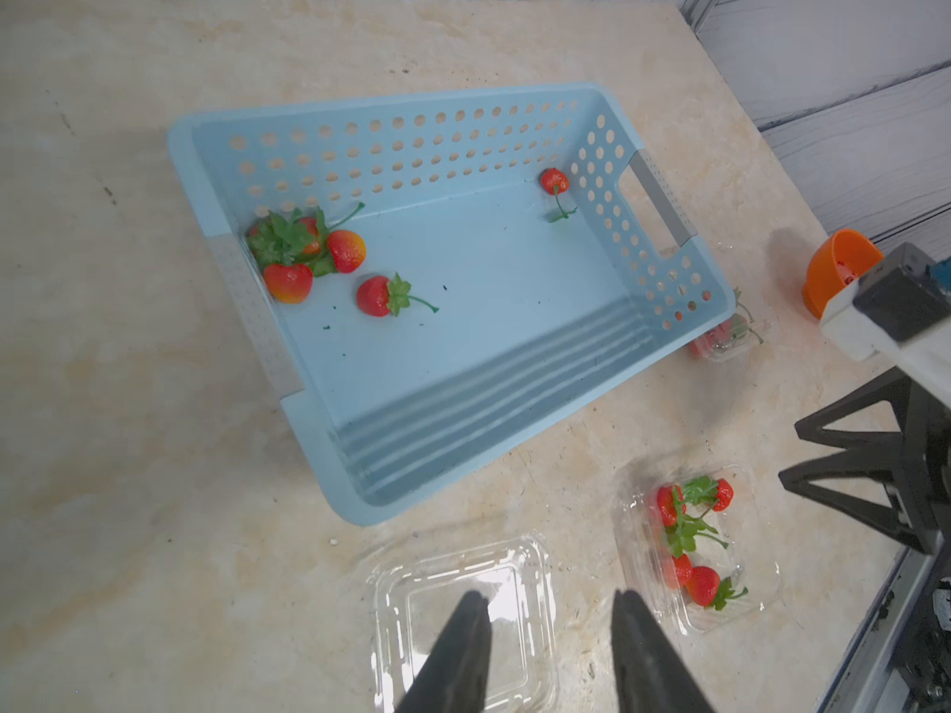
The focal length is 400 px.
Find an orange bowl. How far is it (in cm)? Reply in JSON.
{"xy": [833, 272], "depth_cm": 42.4}
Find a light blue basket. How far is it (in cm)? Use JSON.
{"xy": [450, 104], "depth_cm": 25.9}
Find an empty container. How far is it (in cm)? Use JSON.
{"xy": [508, 630], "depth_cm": 24.6}
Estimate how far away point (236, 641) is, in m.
0.199
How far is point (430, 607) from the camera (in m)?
0.235
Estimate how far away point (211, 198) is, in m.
0.183
